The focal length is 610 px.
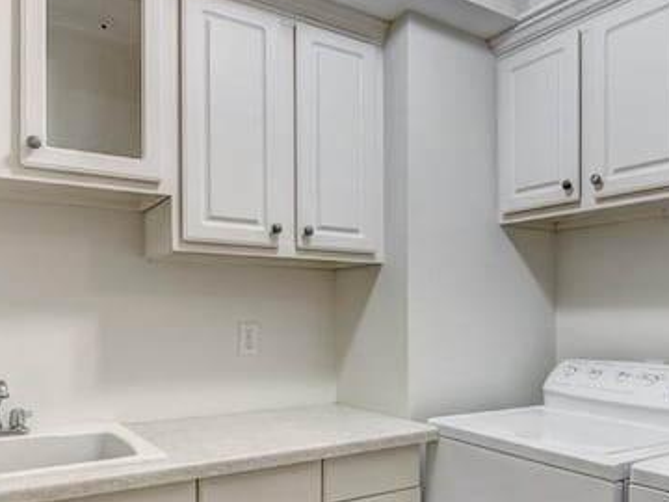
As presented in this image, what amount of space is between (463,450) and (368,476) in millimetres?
288

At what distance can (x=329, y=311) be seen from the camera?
2.39 m

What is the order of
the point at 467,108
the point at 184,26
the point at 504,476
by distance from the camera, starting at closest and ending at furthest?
the point at 504,476
the point at 184,26
the point at 467,108

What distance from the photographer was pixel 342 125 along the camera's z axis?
209cm

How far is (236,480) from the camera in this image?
1.53 m

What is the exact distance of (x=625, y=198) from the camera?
1783mm

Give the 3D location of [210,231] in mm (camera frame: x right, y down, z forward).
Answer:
(-355, -52, 1841)

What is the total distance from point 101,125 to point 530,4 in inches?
60.0

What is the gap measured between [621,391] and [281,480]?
3.55 feet

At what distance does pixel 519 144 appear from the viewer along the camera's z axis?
2.14m

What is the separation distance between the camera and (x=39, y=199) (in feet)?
6.28

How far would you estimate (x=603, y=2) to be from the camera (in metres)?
1.87

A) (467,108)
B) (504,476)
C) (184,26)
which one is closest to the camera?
(504,476)

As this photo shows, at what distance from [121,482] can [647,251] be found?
1.79m

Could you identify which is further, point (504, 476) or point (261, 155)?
point (261, 155)

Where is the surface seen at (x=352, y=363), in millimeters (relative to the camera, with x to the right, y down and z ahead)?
(70, 426, 2272)

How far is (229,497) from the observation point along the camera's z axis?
152 cm

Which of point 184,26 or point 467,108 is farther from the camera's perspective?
point 467,108

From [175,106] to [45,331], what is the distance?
30.5 inches

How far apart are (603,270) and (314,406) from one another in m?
1.20

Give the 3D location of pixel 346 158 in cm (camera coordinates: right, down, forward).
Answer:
(5, -30, 209)

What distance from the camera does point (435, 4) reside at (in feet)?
6.75
